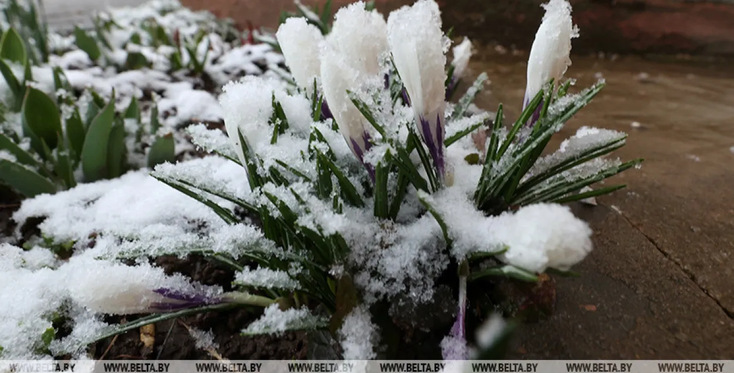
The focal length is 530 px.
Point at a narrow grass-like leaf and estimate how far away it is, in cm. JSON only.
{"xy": [573, 185], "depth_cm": 19.5}
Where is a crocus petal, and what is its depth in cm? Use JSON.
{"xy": [341, 100], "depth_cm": 18.2}
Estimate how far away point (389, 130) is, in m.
0.187
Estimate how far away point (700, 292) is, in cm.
21.9
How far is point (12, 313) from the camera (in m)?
0.220
